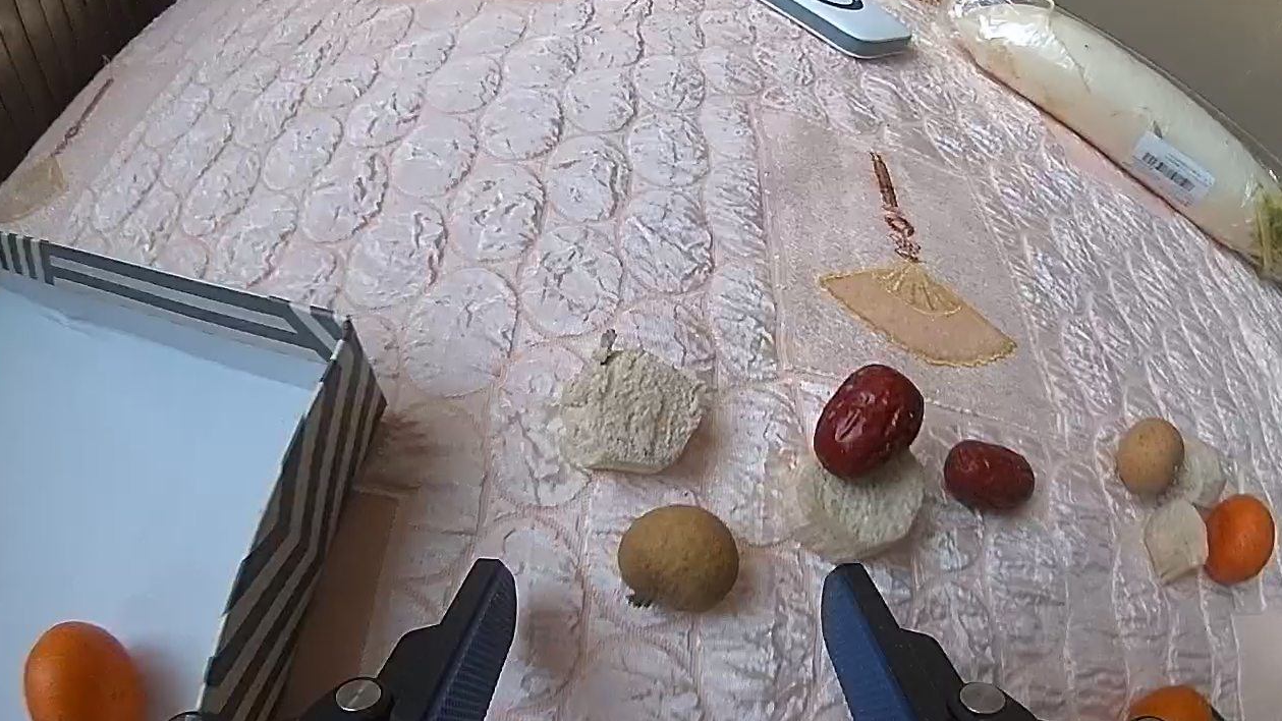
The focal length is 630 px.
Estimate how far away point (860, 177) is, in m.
0.22
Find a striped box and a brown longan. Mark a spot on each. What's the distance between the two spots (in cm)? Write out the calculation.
Striped box: at (310, 465), depth ≈ 10.8 cm
Brown longan: at (676, 557), depth ≈ 12.4 cm
Gap in the image plane ≈ 7.4 cm
Depth gap = 12.4 - 10.8 = 1.6 cm
Straight-line distance = sqrt(gap in the image plane^2 + depth gap^2) = sqrt(7.4^2 + 1.6^2) = 7.6 cm
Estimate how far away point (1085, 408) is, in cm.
19.3
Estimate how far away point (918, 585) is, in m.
0.15
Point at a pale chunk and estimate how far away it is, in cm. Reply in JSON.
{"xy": [630, 414], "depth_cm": 14.2}
